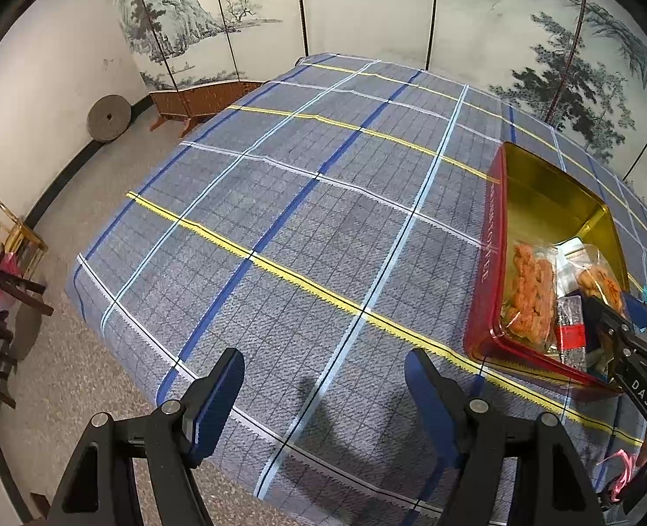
How far is point (x=551, y=210) from me, looking through this camera? Roughly is fine.

approx. 241 millimetres

Is distance camera to point (x=448, y=88) smaller than 240 millimetres? True or false?

false

Range to point (x=264, y=77)? Roughly is fine.

approx. 1127 millimetres

How far is point (x=382, y=307) to point (x=241, y=106)? Roughly is fine.

approx. 384 millimetres

Compute the depth of point (x=241, y=106) in camera coordinates. Roughly is fine.

approx. 374 millimetres

farther from camera: point (x=282, y=432) or point (x=382, y=307)?

point (x=382, y=307)

How far apart, point to point, are point (x=551, y=210) and point (x=120, y=146)? Roughly is fine.

approx. 2649 millimetres

Does point (x=120, y=146) fall at a range of less than 1100 millimetres from the camera? True or false?

false

